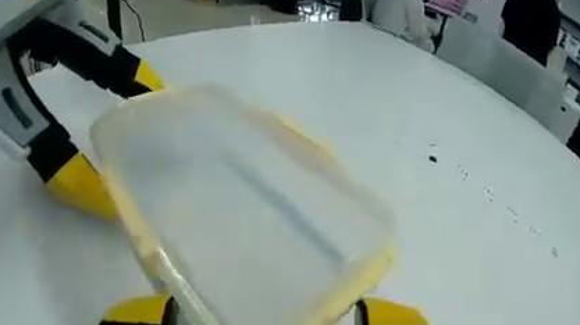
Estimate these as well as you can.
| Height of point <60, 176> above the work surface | 2.5 inches. |
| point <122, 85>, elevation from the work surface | 3.1 inches. |
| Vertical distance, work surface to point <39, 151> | 3.1 inches. |
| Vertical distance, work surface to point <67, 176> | 2.5 inches. |
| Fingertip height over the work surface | 2.0 inches. |
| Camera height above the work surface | 6.8 inches. |
